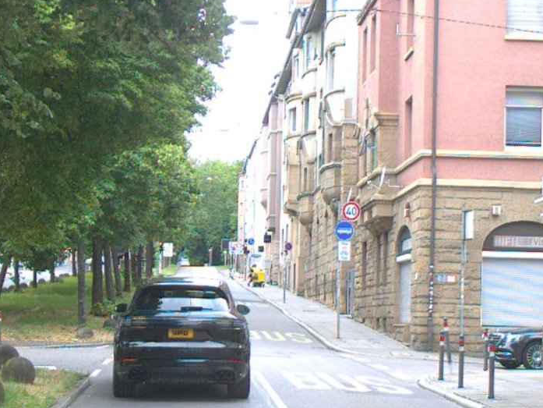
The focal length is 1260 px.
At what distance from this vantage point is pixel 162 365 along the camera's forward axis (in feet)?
55.3

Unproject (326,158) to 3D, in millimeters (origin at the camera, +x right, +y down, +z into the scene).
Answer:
(2494, -1954, 57601)

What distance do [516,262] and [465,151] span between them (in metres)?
3.43

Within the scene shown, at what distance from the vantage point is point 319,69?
68.9m

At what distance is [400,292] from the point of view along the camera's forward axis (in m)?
41.0

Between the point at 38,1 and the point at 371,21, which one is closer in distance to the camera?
the point at 38,1

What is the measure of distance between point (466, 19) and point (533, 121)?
3.47 metres

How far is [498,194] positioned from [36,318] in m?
15.0

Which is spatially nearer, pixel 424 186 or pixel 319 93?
pixel 424 186

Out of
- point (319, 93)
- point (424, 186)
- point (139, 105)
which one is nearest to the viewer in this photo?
point (139, 105)

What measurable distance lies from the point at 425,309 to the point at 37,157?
1790cm

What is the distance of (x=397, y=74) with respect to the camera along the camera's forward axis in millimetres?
42035

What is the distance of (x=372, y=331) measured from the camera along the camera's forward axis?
43698 mm

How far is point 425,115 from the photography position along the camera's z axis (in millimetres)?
37287

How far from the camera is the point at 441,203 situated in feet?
121

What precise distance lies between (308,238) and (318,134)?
6.83 m

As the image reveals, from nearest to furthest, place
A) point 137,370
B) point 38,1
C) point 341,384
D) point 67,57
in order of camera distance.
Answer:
point 38,1, point 137,370, point 67,57, point 341,384

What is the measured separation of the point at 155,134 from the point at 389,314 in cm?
2180

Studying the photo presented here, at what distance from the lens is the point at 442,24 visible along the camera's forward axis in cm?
3745

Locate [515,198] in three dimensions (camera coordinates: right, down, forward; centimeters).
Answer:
(711, -14, 3709)

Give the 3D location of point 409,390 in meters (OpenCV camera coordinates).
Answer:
(2.33, 3.01, 21.29)

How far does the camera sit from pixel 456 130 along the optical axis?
37242mm

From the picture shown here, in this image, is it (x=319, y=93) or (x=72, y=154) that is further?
(x=319, y=93)
